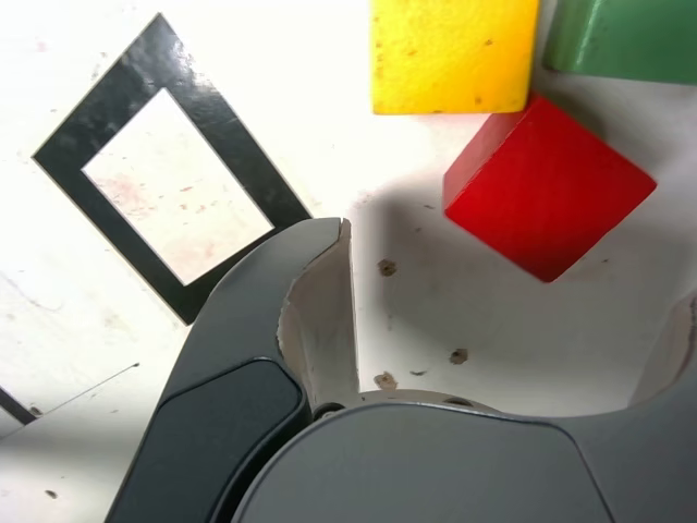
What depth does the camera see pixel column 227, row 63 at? Around 6 inches.
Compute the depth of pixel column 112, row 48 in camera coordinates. Around 6 inches.
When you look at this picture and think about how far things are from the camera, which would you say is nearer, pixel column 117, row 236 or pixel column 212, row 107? Pixel column 212, row 107.
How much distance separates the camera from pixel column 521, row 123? Around 4 inches.
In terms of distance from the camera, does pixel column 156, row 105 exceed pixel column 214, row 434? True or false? True.
